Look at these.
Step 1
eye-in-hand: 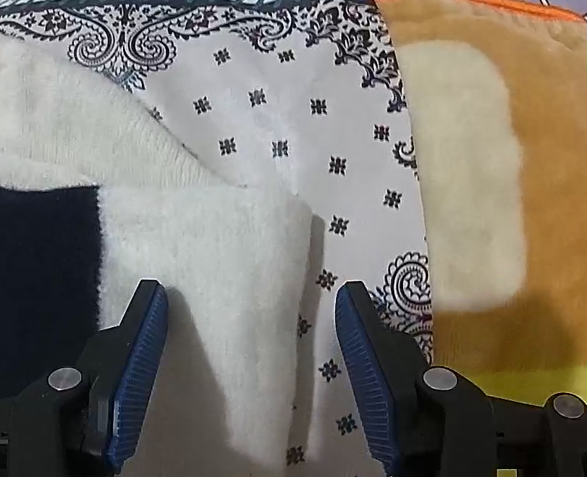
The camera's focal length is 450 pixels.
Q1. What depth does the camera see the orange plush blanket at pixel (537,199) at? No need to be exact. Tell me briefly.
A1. 162 mm or so.

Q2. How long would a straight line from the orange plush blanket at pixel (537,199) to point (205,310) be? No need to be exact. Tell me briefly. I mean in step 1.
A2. My estimate is 134 mm.

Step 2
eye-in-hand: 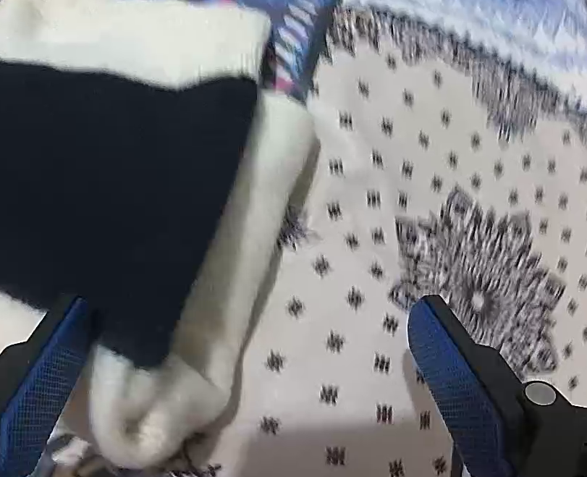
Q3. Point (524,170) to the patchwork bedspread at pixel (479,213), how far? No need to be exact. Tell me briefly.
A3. Approximately 41 mm.

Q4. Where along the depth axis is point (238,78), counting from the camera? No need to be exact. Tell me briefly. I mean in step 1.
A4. Approximately 169 mm.

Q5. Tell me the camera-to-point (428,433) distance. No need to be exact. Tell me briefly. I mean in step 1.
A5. Close to 74 mm.

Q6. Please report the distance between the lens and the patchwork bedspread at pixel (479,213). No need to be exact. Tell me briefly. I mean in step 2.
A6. I'd say 208 mm.

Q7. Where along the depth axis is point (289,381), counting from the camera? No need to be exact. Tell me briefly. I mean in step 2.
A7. I'd estimate 144 mm.

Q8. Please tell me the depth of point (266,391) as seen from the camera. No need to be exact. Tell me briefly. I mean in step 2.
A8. Maybe 141 mm.

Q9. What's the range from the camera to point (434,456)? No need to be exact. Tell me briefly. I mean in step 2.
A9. That's 133 mm.

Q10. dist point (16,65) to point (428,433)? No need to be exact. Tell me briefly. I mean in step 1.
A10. About 182 mm, straight-line.

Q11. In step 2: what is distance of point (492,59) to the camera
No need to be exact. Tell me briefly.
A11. Point (492,59) sits about 230 mm away.

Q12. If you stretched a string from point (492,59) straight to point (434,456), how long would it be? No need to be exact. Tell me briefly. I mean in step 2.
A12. ~212 mm

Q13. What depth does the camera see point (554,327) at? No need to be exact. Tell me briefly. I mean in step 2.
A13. Point (554,327) sits about 193 mm away.

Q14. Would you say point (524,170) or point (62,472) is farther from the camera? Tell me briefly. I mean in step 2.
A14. Point (524,170) is further away.

